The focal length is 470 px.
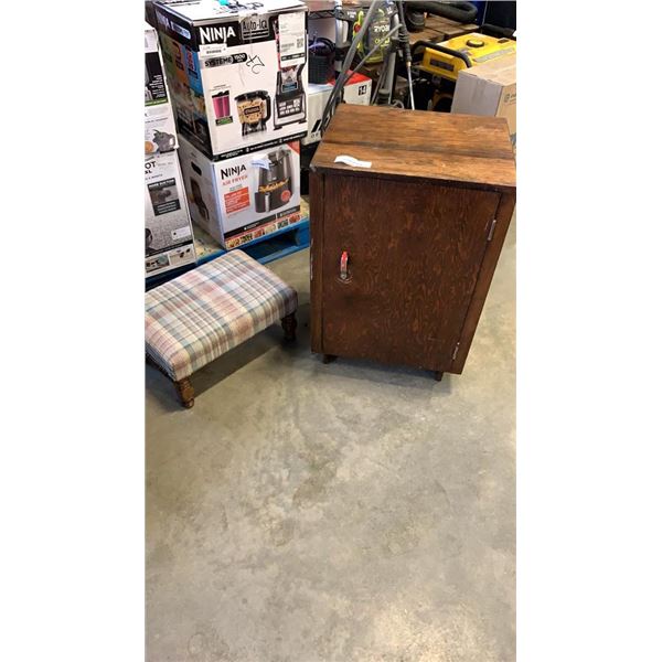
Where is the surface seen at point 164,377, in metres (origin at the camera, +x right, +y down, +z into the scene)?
(-0.65, 0.18, 1.84)

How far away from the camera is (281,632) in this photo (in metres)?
1.24

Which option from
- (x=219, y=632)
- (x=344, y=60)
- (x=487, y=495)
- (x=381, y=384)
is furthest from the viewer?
(x=344, y=60)

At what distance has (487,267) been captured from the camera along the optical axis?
4.69 ft

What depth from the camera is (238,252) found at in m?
1.91

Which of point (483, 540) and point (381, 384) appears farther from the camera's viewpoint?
point (381, 384)

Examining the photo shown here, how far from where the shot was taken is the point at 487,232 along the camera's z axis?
1348 mm

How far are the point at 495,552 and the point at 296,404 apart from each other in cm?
81

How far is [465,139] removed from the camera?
146 cm

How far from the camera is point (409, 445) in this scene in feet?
5.38

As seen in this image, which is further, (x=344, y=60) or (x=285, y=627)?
(x=344, y=60)

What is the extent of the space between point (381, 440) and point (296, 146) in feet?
4.21

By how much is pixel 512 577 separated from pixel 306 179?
79.6 inches

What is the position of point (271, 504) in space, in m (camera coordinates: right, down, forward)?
(-0.19, 0.55, 1.48)

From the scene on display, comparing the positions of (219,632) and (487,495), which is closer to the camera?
(219,632)

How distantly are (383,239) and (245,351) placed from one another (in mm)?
803

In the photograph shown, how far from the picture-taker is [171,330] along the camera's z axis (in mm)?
1586

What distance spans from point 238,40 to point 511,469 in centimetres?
174

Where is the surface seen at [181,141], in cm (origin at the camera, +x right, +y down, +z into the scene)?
(-62, -79, 196)

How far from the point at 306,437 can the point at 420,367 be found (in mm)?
516

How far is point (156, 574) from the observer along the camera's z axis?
133 centimetres

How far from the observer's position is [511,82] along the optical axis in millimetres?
2314

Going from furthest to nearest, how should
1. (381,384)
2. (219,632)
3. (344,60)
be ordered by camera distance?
(344,60), (381,384), (219,632)
